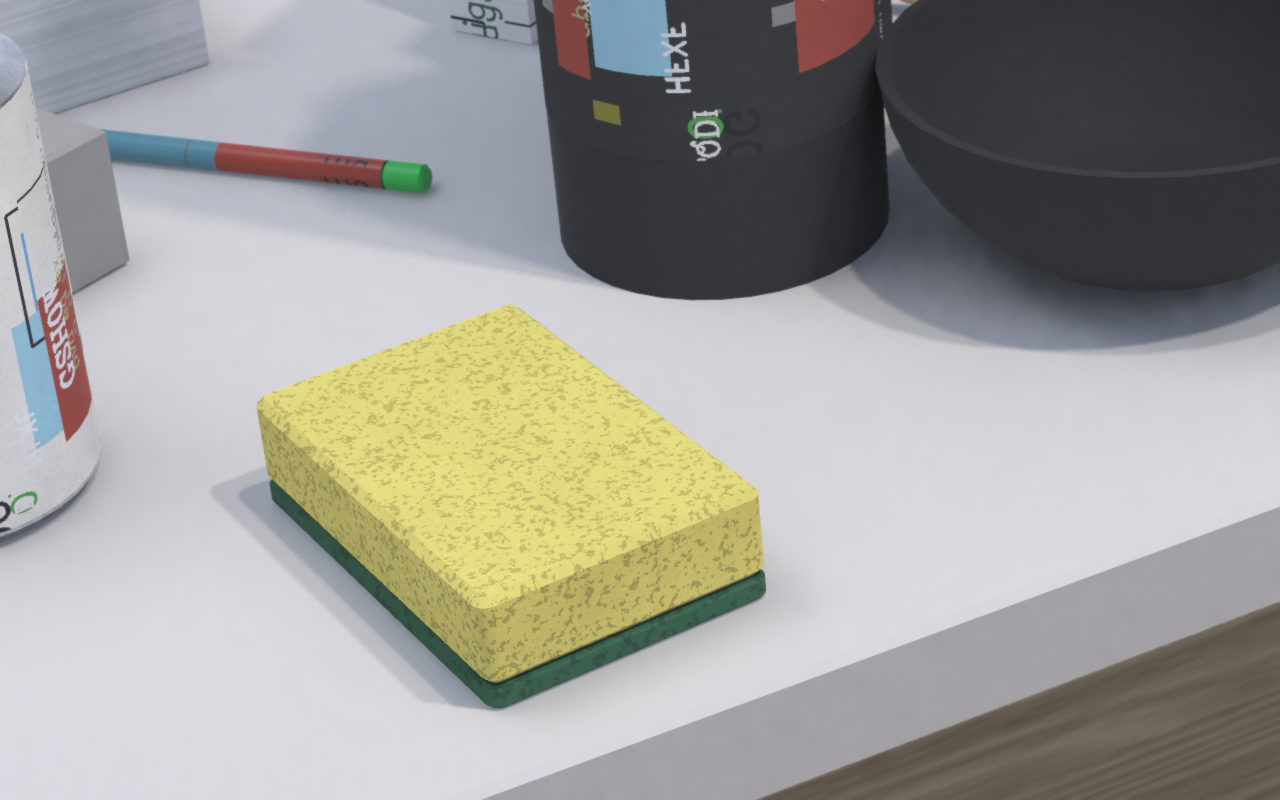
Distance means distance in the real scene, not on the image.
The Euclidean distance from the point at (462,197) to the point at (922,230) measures 13 cm.
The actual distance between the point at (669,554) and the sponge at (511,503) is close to 4 cm.
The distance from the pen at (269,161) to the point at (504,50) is 10 cm.
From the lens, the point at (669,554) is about 73 cm away.
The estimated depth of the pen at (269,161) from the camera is 94 cm.
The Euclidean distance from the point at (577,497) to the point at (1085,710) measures 102 cm.
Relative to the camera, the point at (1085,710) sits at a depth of 172 cm.
